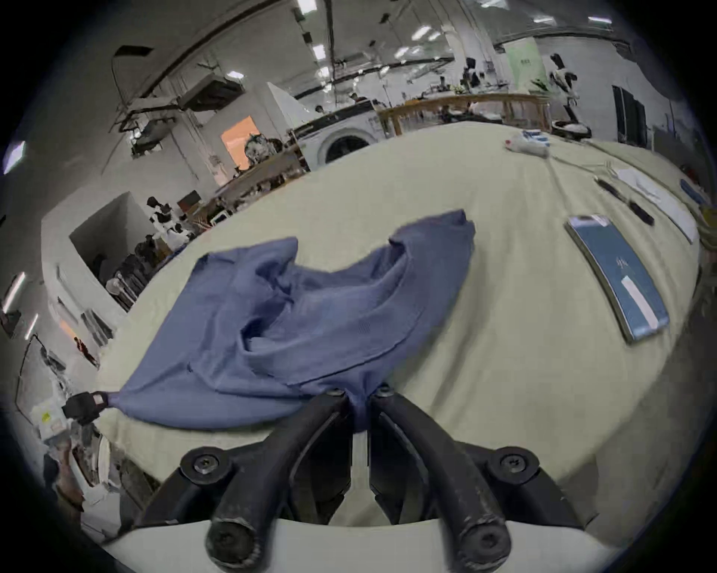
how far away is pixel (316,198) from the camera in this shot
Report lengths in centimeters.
Approximately 49.5 centimeters.

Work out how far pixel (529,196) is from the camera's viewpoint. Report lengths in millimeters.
Approximately 204 millimeters.

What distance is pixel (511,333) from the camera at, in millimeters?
Approximately 119 millimeters.

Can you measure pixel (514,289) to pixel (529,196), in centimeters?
Approximately 17.2 centimeters.

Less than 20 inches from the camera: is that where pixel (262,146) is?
Nope.

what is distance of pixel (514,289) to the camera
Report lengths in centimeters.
Approximately 13.9 centimeters.

